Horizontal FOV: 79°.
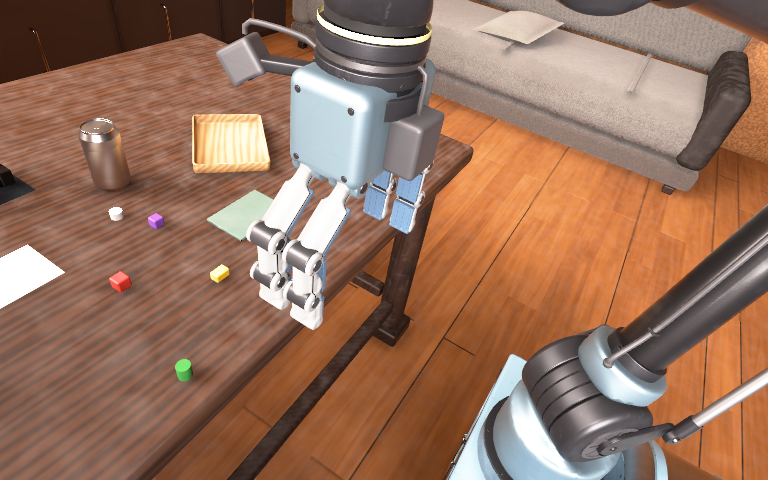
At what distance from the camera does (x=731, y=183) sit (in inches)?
118.67

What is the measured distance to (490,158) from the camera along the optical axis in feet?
9.178

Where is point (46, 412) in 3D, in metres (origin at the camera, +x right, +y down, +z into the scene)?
(-0.423, 0.216, 0.580)

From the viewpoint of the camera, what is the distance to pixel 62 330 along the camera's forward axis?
0.668 meters

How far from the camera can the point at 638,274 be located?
218.4cm

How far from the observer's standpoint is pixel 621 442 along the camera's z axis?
1.985 feet

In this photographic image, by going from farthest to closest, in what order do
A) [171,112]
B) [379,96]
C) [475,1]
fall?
[475,1], [171,112], [379,96]

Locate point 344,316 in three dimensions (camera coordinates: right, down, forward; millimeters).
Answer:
(-149, 288, 1745)

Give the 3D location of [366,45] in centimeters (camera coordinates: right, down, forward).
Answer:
(-0.9, -9.7, 23.0)

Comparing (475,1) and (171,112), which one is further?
(475,1)

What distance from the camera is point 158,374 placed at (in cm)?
63.9

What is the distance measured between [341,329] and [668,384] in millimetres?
1238

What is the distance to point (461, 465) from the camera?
2.568ft

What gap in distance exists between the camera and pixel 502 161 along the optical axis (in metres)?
2.792

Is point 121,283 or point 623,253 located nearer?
point 121,283

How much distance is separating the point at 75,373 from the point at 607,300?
197.3 cm

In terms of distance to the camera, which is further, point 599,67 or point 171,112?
point 599,67

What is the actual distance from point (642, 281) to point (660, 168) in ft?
3.072

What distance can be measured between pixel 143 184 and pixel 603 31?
3411mm

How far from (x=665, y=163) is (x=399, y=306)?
6.760 ft

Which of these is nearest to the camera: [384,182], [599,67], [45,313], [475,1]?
[384,182]

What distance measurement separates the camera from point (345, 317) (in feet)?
5.717

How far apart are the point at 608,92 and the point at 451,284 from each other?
1651 millimetres
